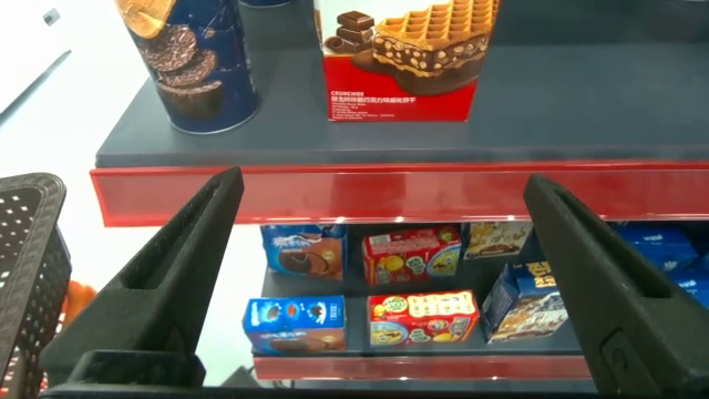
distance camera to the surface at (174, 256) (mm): 89
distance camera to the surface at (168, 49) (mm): 210
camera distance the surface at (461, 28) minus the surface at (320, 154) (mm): -35
